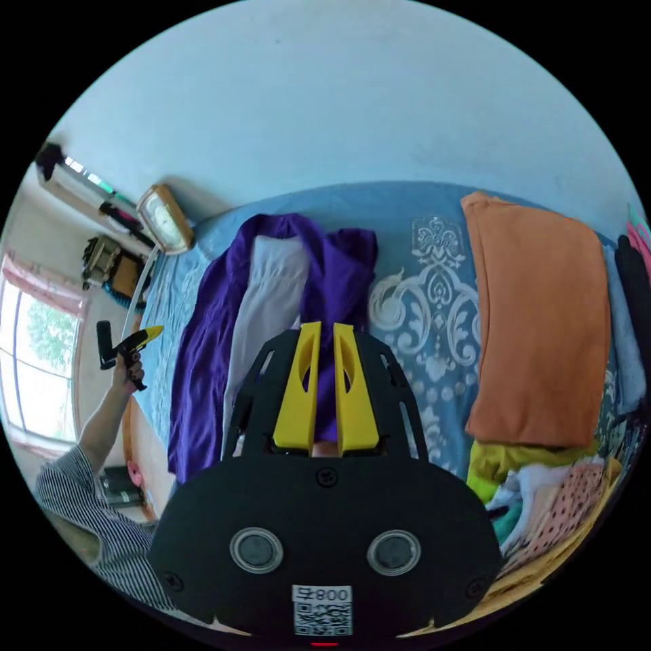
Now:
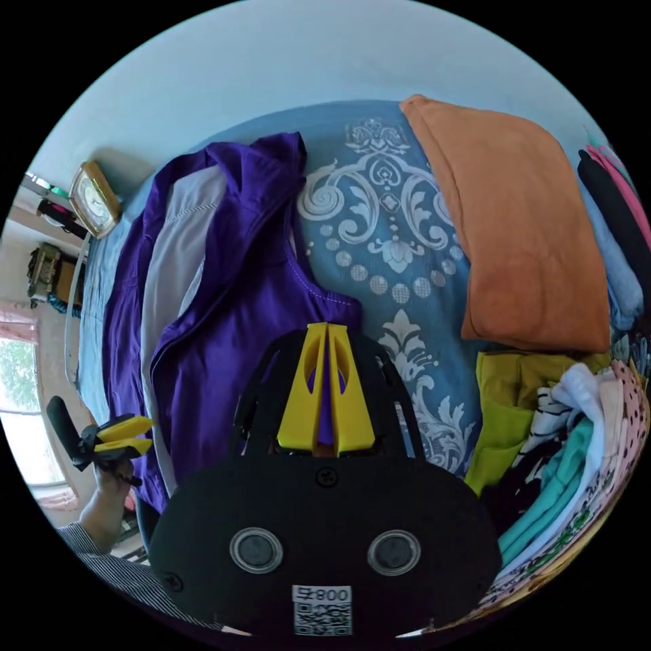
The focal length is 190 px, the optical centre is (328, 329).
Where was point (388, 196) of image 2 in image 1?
[438, 315]
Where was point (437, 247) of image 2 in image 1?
[466, 363]
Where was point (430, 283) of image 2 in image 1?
[453, 392]
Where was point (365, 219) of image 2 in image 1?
[418, 335]
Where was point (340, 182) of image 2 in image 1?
[404, 295]
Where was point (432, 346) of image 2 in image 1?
[444, 432]
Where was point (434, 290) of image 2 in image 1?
[455, 396]
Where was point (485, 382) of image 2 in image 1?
[474, 461]
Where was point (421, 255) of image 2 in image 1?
[452, 370]
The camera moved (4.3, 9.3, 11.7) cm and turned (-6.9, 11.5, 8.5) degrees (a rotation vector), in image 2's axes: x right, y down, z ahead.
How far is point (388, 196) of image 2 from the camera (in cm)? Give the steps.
In image 1: (438, 315)
Lens distortion: too large to triangulate
Estimated depth ≈ 21.7 cm
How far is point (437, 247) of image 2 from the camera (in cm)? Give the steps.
In image 1: (466, 363)
Lens distortion: too large to triangulate
Estimated depth ≈ 19.9 cm
